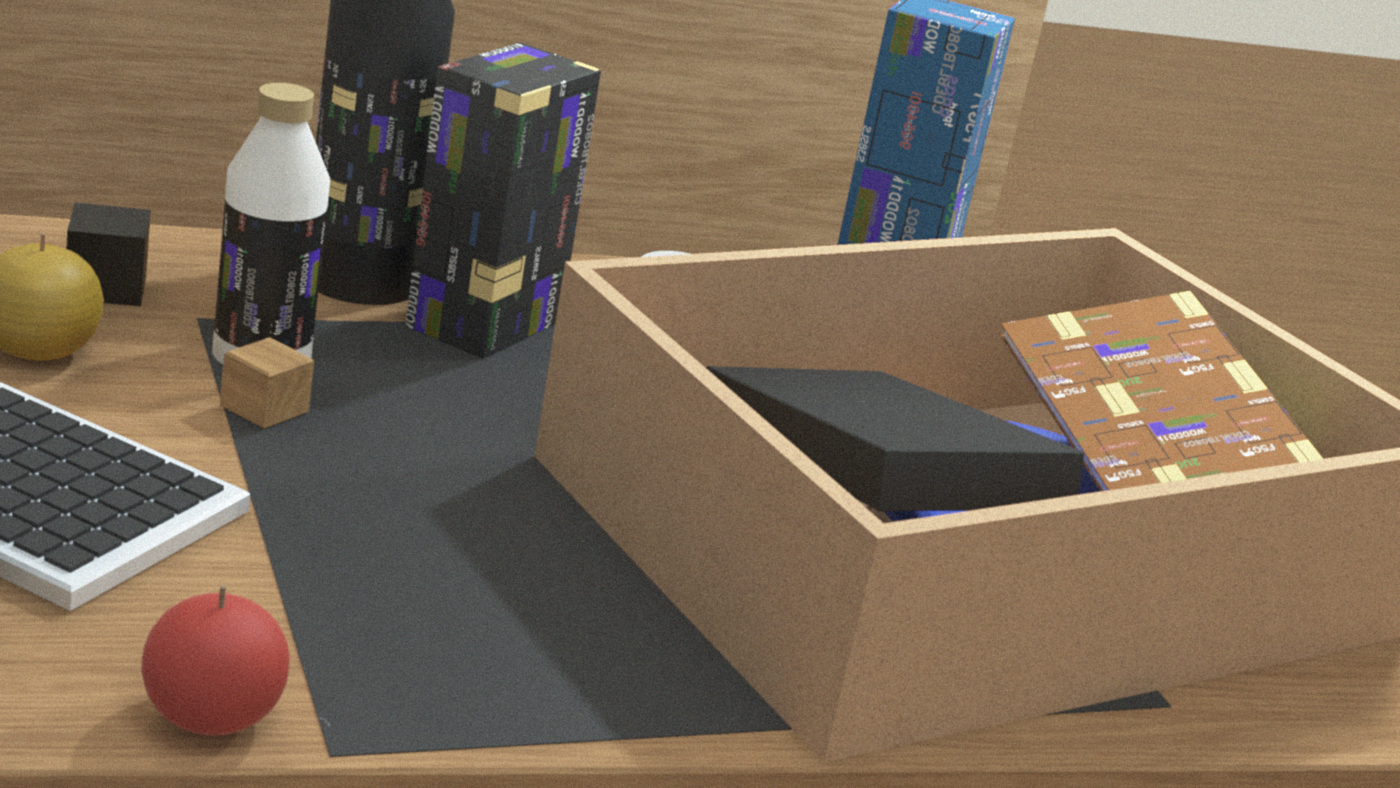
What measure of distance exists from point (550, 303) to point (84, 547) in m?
0.420

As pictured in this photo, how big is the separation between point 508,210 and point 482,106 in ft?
0.209

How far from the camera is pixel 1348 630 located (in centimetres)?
115.7

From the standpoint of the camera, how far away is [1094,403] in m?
1.172

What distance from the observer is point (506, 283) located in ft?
4.250

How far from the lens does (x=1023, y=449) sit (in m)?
1.024

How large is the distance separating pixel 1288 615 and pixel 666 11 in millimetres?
755

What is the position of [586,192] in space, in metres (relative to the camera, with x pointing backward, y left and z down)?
(-1.709, 0.091, -0.162)

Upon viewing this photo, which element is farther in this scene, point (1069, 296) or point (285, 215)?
point (1069, 296)

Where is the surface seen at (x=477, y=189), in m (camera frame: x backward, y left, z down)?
(-1.268, 0.133, -0.122)

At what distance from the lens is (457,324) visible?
1.306m

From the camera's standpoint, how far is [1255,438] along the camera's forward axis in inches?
44.96

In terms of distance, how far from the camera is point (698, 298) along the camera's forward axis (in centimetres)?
119.7

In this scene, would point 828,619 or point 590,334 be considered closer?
point 828,619

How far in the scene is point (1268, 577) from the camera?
1.095 meters

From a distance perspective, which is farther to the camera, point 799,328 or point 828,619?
point 799,328

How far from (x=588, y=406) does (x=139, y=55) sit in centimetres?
61.3
